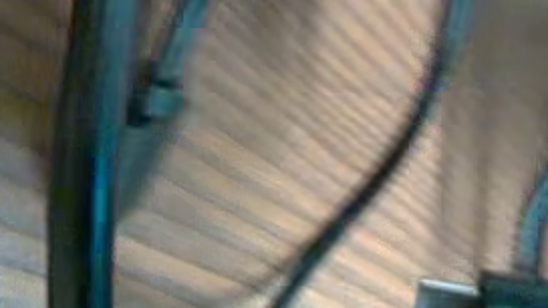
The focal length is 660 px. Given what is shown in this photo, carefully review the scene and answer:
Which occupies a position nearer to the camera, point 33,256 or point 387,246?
point 33,256

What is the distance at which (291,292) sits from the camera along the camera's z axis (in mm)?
179

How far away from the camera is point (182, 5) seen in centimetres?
12.5

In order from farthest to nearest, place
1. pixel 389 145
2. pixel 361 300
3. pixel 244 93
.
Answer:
pixel 361 300
pixel 389 145
pixel 244 93

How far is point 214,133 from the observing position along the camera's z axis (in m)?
0.14

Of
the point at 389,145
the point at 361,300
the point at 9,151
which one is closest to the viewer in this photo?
the point at 9,151

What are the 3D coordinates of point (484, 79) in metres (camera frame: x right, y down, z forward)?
(0.063, -0.022, 0.196)

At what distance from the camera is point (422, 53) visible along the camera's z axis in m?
0.17

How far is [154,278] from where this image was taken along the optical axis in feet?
0.48

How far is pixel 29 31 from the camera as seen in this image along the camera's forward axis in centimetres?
11.0

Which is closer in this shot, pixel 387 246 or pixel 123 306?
pixel 123 306

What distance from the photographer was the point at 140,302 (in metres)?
0.15

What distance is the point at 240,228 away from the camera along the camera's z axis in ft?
0.52

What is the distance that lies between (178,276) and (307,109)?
4.9 cm

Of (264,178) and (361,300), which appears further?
(361,300)

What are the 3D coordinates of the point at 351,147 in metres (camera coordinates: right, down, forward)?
(0.020, -0.001, 0.171)

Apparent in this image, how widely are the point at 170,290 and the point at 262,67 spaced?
5.5 centimetres

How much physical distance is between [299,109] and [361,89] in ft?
0.07

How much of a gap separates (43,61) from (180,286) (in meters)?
0.06

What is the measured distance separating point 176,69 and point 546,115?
15.1 cm

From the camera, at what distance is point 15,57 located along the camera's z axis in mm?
110

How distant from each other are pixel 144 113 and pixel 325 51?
0.152ft

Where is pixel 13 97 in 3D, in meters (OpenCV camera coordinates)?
(-0.044, -0.009, 0.112)
